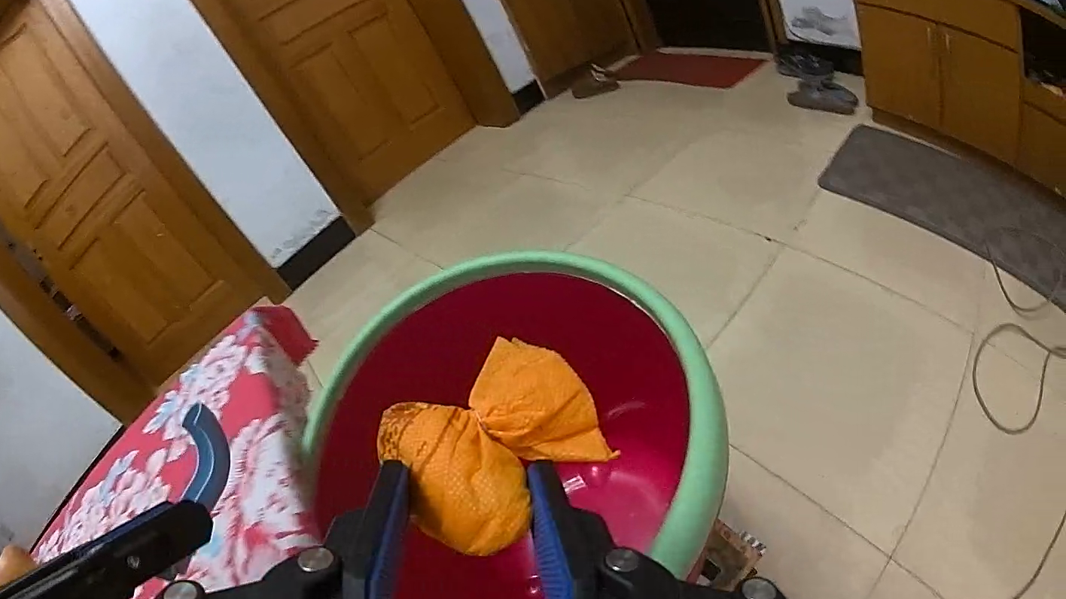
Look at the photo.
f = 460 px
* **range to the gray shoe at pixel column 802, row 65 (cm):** 121
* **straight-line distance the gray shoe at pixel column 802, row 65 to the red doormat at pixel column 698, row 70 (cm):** 53
